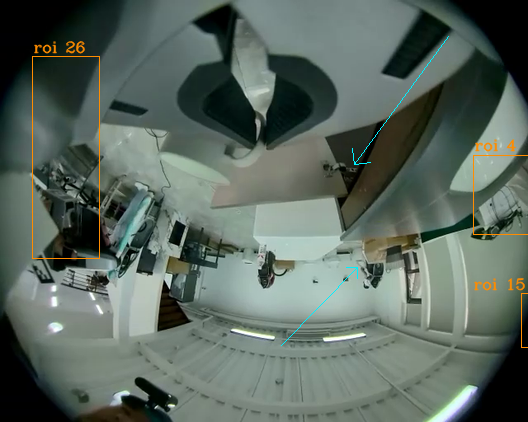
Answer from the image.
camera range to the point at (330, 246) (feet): 4
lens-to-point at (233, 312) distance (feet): 12
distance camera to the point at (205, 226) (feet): 9
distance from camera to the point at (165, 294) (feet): 9
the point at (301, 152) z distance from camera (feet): 1
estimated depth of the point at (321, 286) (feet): 12
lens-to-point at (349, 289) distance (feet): 11
